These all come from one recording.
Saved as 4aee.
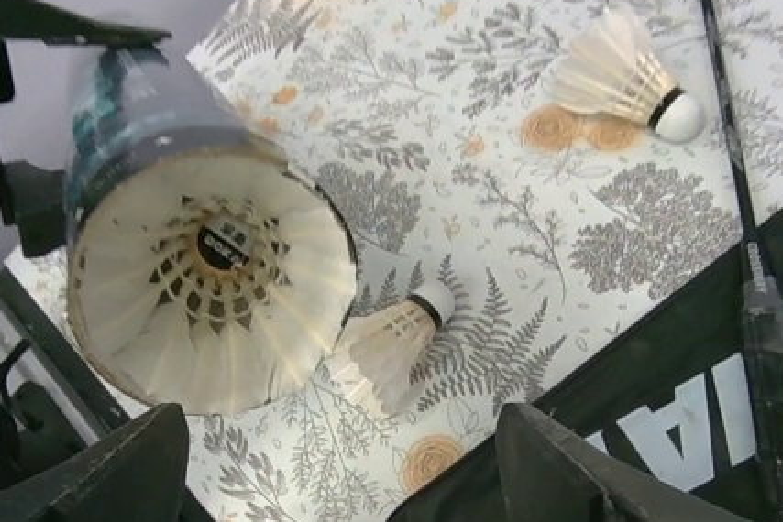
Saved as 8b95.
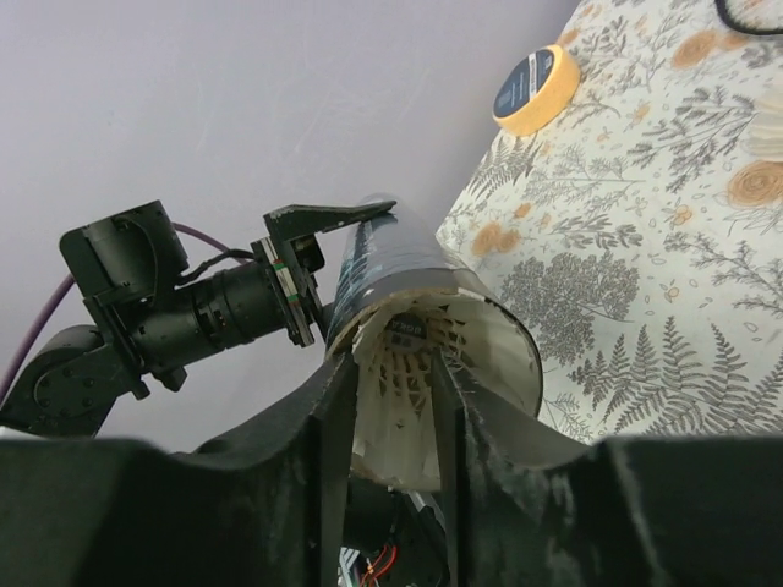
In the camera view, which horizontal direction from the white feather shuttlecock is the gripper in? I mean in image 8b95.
left

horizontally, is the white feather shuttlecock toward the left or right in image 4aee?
left

